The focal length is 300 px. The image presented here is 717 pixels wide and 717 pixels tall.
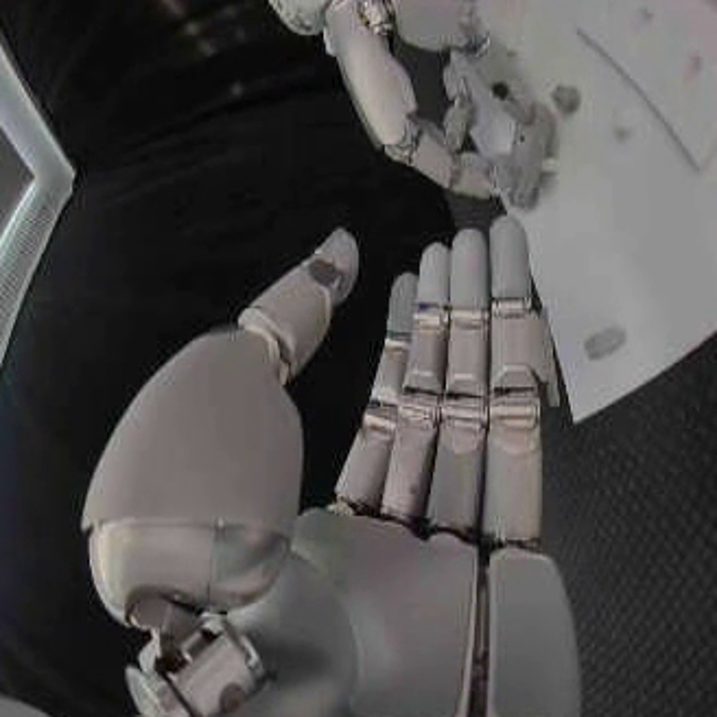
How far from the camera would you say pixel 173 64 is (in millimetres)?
864

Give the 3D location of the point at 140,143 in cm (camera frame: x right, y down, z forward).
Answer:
(-109.6, -89.3, 110.0)

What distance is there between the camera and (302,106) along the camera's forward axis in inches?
44.30

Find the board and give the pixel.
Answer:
[687,103]

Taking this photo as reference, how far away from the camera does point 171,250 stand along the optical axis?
0.838 meters

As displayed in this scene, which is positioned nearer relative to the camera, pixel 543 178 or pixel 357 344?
pixel 543 178

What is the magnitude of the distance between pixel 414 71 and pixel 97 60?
134.2 cm

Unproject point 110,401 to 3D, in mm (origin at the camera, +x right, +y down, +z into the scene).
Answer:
(-688, 105, 644)

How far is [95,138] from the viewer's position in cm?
95.7

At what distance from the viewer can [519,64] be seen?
19.3cm

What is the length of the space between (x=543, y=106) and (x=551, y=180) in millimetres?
50

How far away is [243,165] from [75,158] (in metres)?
1.106

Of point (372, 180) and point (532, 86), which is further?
point (372, 180)

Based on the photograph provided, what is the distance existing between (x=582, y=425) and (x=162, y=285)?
1.003 m

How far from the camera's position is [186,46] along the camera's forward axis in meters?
0.829

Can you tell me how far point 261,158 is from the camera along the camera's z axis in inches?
39.05

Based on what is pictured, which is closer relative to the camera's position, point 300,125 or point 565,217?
point 565,217

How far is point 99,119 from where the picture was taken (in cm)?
89.3
